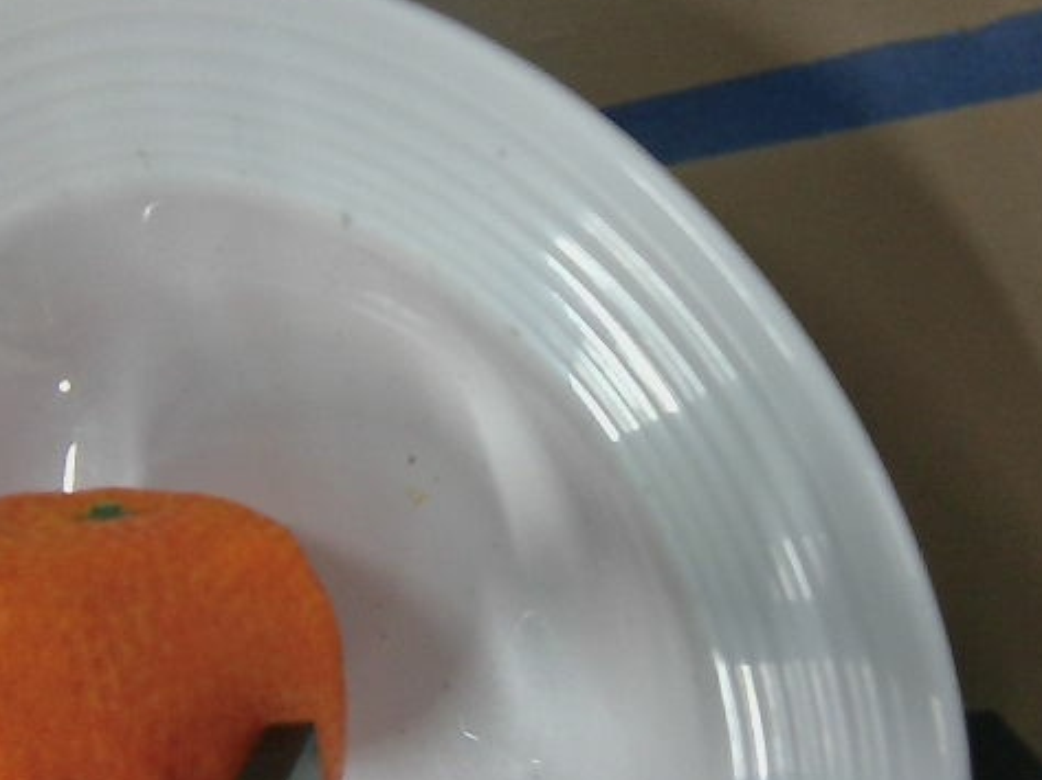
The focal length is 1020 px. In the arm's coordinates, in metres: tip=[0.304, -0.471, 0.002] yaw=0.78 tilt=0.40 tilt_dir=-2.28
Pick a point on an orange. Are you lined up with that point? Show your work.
Orange: pixel (69, 666)
Going straight down, the gripper lands at: (624, 739)
Error right in the picture ≈ -0.057 m
Error up in the picture ≈ 0.026 m
Picture right, in the arm's axes = (cos(yaw), sin(yaw)) = (cos(0.78), sin(0.78)) = (0.711, 0.703)
Picture up, in the arm's axes = (-sin(yaw), cos(yaw)) = (-0.703, 0.711)
Move = error right × picture right + error up × picture up = -0.057 × (0.711, 0.703) + 0.026 × (-0.703, 0.711) = (-0.059, -0.022) m
Target = tip + move = (0.304, -0.471) + (-0.059, -0.022) = (0.245, -0.493) m
Length of the move = √((-0.059)² + (-0.022)²) = 0.063 m
Lined up (within 0.02 m)? 0.063 ≥ 0.02, so no
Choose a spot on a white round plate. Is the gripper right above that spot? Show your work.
White round plate: pixel (229, 227)
Going straight down, the gripper lands at: (624, 739)
Error right in the picture ≈ -0.053 m
Error up in the picture ≈ 0.080 m
Picture right, in the arm's axes = (cos(yaw), sin(yaw)) = (cos(0.78), sin(0.78)) = (0.711, 0.703)
Picture up, in the arm's axes = (-sin(yaw), cos(yaw)) = (-0.703, 0.711)
Move = error right × picture right + error up × picture up = -0.053 × (0.711, 0.703) + 0.080 × (-0.703, 0.711) = (-0.094, 0.020) m
Target = tip + move = (0.304, -0.471) + (-0.094, 0.020) = (0.210, -0.451) m
Length of the move = √((-0.094)² + 0.020²) = 0.096 m
Lined up (within 0.02 m)? 0.096 ≥ 0.02, so no
